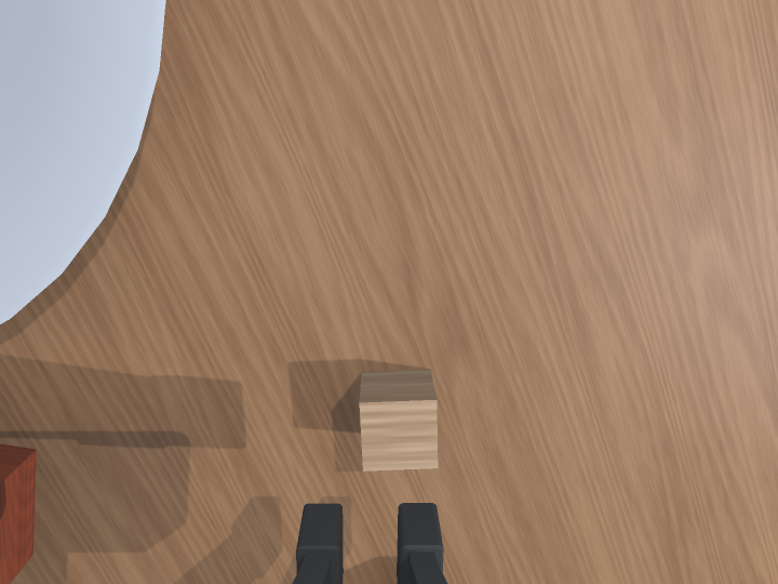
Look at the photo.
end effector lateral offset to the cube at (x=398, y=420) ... 8mm right
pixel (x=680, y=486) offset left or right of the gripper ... 109mm right
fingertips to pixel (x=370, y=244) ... 85mm
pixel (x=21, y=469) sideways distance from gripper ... 115mm left
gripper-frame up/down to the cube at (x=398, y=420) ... 16mm up
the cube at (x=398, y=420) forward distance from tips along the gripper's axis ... 32mm
